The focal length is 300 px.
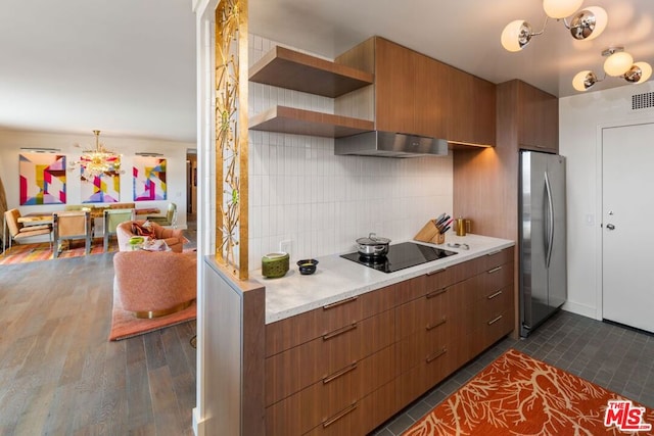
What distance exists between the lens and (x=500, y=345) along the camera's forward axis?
2.70m

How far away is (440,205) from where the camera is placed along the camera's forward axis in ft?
10.4

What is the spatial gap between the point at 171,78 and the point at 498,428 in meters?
4.05

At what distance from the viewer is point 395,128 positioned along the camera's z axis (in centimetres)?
207

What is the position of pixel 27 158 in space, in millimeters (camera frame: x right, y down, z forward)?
(-6470, -1279, 6398)

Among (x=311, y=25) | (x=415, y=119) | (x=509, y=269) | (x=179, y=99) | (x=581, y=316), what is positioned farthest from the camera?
(x=179, y=99)

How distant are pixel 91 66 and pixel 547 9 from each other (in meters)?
3.60

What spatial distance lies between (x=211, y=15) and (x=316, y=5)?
1.91ft

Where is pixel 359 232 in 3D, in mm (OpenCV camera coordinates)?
(263, 117, 2424)

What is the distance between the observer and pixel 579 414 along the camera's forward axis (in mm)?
1855

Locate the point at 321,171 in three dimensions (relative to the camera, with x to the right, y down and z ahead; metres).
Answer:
(-0.04, -0.35, 2.18)

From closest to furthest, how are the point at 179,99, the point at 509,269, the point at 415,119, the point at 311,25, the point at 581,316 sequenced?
the point at 311,25 < the point at 415,119 < the point at 509,269 < the point at 581,316 < the point at 179,99

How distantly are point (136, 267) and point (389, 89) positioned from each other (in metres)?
2.91

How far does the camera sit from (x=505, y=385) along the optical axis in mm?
2127

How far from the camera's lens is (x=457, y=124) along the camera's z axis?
2520 millimetres

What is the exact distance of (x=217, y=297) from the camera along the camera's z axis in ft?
4.88

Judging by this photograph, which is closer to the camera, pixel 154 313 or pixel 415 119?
pixel 415 119

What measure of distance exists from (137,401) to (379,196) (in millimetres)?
2307

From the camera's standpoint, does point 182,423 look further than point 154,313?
No

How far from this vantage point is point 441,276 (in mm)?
2049

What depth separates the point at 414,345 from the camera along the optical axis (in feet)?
6.15

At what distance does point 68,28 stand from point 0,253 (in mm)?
6166
